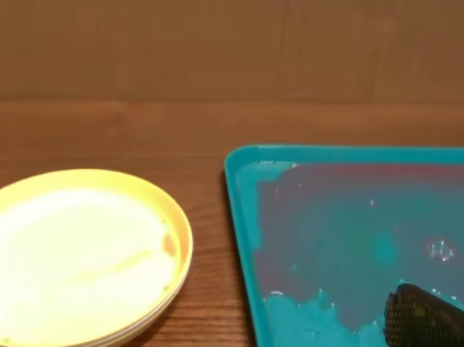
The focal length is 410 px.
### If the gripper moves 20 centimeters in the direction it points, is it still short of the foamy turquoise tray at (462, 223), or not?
Yes

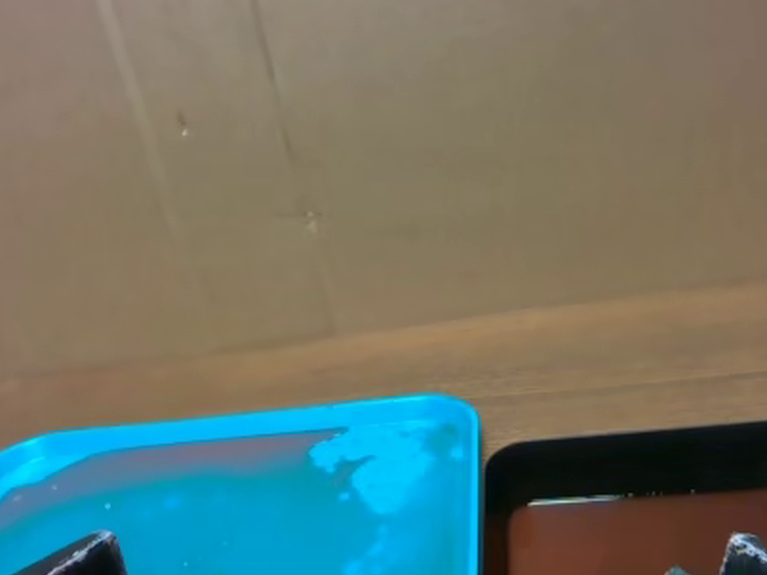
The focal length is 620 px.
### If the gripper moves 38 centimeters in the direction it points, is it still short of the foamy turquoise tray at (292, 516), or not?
No

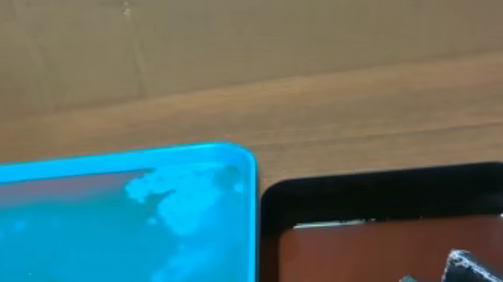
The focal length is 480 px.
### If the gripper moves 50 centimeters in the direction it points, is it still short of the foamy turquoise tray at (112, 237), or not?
No

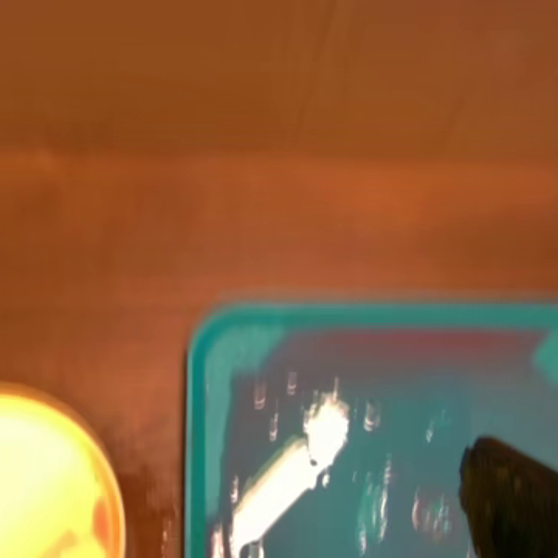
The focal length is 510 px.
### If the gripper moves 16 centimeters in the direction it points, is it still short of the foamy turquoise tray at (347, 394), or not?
Yes

